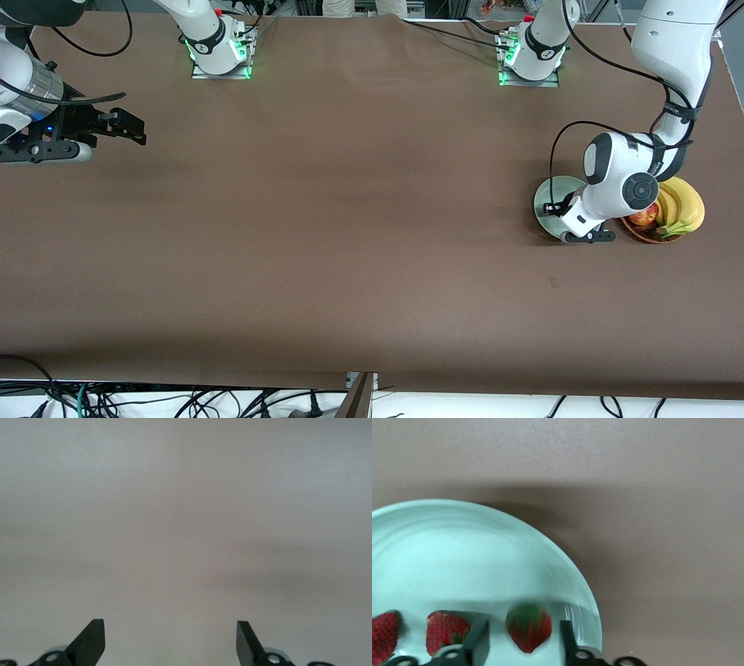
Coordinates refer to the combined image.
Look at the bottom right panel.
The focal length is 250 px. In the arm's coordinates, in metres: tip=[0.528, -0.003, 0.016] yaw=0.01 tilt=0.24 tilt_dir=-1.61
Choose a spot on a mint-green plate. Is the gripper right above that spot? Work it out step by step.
Mint-green plate: at (460, 549)
Where the gripper would land: (523, 632)
Error right in the picture ≈ -0.042 m
Error up in the picture ≈ 0.051 m
Picture right, in the arm's axes = (cos(yaw), sin(yaw)) = (cos(0.01), sin(0.01)) = (1.000, 0.010)
Picture up, in the arm's axes = (-sin(yaw), cos(yaw)) = (-0.010, 1.000)
Move = error right × picture right + error up × picture up = -0.042 × (1.000, 0.010) + 0.051 × (-0.010, 1.000) = (-0.043, 0.051) m
New position = tip + move = (0.528, -0.003) + (-0.043, 0.051) = (0.485, 0.048) m
Distance to move = √((-0.043)² + 0.051²) = 0.067 m
Lined up (within 0.02 m)? 0.067 ≥ 0.02, so no
